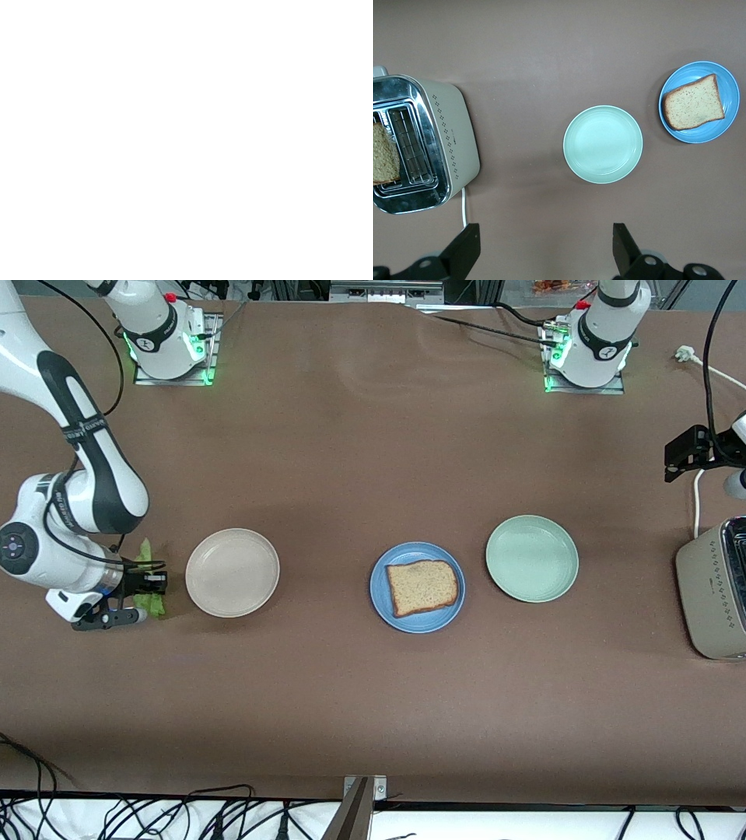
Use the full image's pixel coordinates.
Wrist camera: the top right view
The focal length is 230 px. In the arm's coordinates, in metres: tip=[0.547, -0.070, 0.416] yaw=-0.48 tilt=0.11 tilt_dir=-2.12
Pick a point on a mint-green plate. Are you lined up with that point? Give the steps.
Mint-green plate: at (602, 145)
Going straight down, the gripper lands at: (558, 134)
Gap right in the image ~ 0.113 m
Gap up in the image ~ -0.027 m
Image right, in the arm's axes = (cos(yaw), sin(yaw)) = (cos(-0.48), sin(-0.48)) = (0.887, -0.462)
Image up, in the arm's axes = (-sin(yaw), cos(yaw)) = (0.462, 0.887)
Move = gap right * image right + gap up * image up = 0.113 * (0.887, -0.462) + (-0.027) * (0.462, 0.887) = (0.088, -0.076) m
New position = tip + move = (0.547, -0.070) + (0.088, -0.076) = (0.635, -0.146) m
Length of the move = sqrt(0.088**2 + (-0.076)**2) = 0.116 m
Lined up (within 0.02 m)? 0.116 >= 0.02, so no
